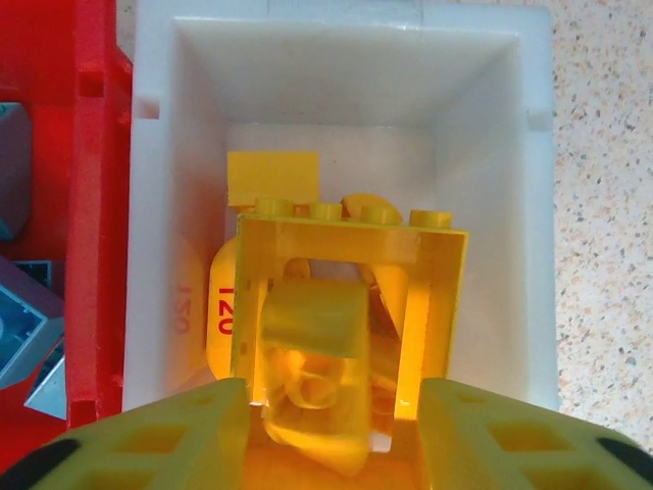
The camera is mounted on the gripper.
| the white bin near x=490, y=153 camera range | 0.136 meters. |
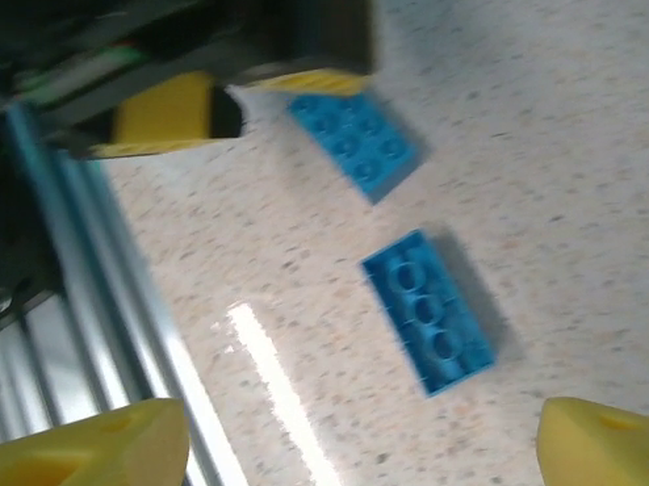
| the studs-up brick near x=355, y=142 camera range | 0.242 meters. |
